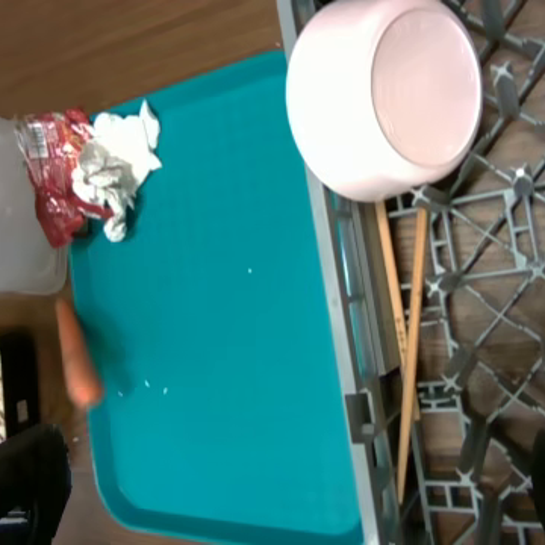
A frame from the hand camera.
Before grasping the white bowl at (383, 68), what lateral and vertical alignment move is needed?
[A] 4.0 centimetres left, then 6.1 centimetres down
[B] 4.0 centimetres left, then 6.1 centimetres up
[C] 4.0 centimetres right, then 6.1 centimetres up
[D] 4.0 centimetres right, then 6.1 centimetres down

[C] 4.0 centimetres right, then 6.1 centimetres up

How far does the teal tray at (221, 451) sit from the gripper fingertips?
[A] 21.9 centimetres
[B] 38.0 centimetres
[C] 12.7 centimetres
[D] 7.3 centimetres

[B] 38.0 centimetres

